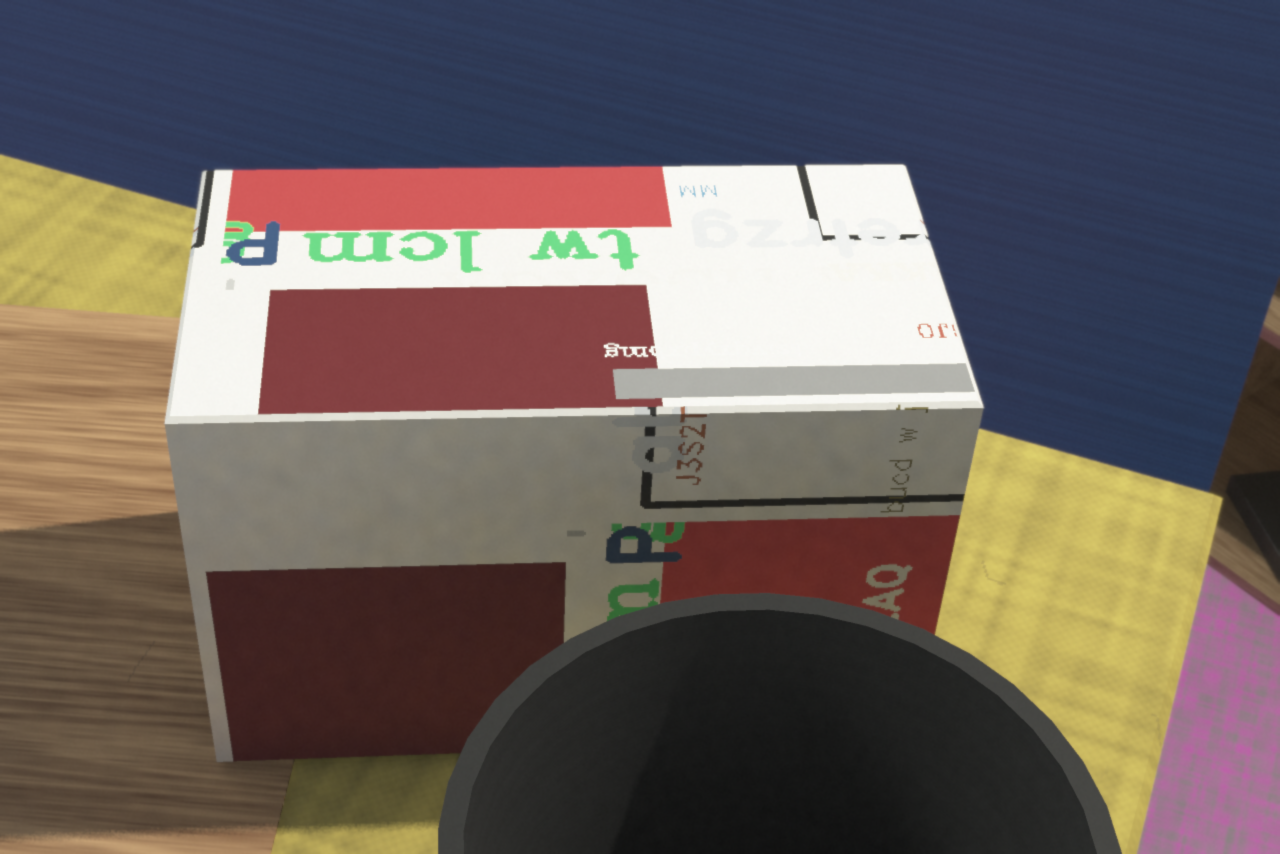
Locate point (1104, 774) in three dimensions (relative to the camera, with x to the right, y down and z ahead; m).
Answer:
(0.082, 0.062, 0.346)

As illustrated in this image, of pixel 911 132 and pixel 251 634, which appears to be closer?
pixel 251 634

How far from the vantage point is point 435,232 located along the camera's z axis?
323 millimetres

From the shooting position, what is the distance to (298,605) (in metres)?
0.31

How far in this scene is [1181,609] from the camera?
37.7 cm

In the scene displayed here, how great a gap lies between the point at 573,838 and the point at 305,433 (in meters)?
0.07

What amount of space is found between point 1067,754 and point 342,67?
2.045ft

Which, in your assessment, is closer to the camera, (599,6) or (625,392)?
(625,392)

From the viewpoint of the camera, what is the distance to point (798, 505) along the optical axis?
30.8 centimetres

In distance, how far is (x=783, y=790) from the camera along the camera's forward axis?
0.894ft

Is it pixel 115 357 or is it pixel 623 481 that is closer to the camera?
pixel 623 481

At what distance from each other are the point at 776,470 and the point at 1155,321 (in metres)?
0.47

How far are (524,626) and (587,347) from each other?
0.164 feet

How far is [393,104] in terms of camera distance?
2.656 feet

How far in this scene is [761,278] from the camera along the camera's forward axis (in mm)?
318

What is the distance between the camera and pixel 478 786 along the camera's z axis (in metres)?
0.23

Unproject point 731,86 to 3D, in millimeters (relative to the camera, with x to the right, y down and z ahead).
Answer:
(35, -129, 743)

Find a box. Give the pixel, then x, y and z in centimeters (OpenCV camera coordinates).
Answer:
(543,425), at (-1.4, 0.0, 29.2)
